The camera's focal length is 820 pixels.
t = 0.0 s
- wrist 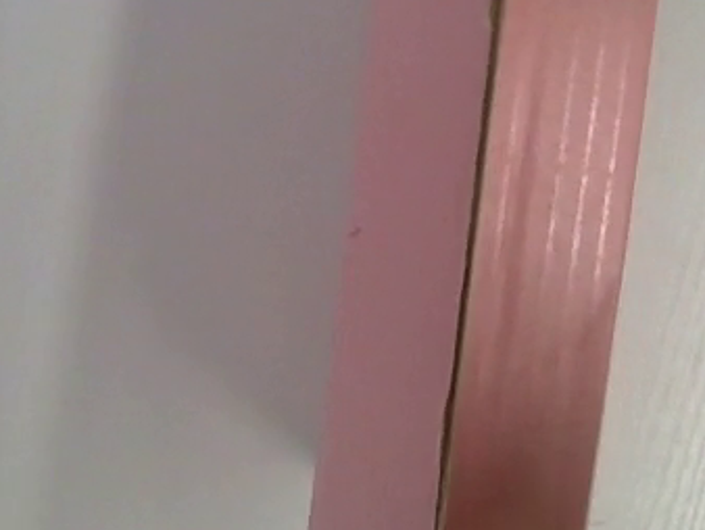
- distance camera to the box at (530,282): 10.0 centimetres
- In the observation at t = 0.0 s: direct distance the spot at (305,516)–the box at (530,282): 14.8 centimetres
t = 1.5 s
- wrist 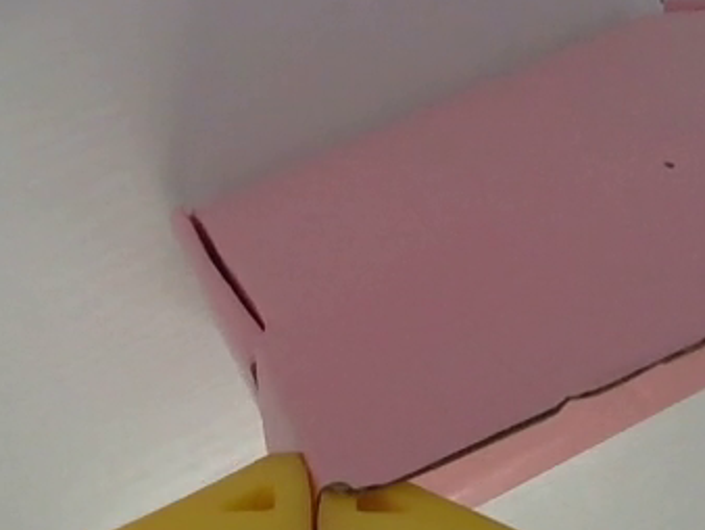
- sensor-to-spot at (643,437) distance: 26.5 centimetres
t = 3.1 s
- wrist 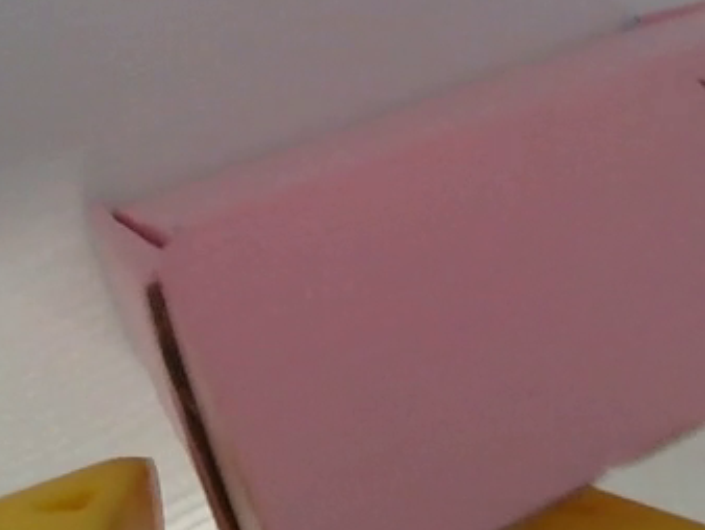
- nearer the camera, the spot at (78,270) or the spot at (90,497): the spot at (90,497)
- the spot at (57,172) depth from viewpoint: 17.1 centimetres
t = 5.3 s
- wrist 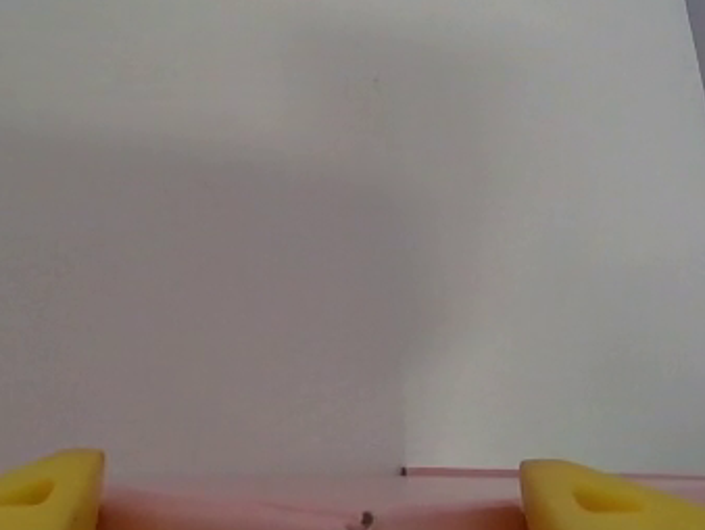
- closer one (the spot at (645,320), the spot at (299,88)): the spot at (299,88)
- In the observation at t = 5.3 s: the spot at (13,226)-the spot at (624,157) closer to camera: the spot at (13,226)
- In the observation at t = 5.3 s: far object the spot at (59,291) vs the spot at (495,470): the spot at (495,470)
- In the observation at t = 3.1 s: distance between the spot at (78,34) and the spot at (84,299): 5.7 centimetres
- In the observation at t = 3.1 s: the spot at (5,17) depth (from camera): 16.4 centimetres
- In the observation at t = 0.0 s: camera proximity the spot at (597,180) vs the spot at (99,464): the spot at (597,180)
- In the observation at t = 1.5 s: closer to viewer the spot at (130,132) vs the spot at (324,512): the spot at (324,512)
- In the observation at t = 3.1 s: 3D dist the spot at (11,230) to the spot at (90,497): 10.4 centimetres
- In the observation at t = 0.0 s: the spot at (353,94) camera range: 22.5 centimetres
